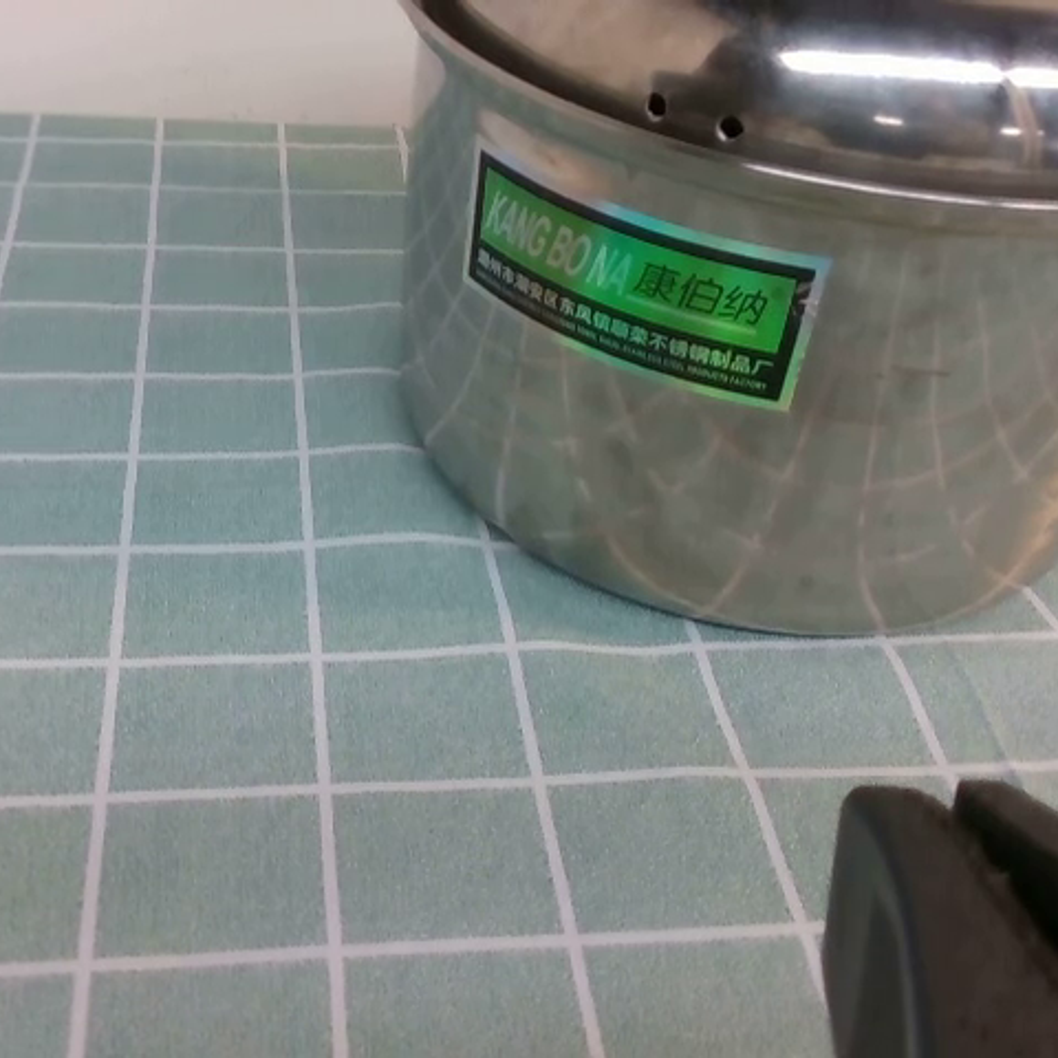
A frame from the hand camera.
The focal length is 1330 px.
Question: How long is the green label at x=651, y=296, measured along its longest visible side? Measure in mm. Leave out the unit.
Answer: 84

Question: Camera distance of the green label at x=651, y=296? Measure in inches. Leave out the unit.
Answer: 11.7

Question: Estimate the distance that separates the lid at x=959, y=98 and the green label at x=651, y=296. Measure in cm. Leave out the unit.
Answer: 7.2

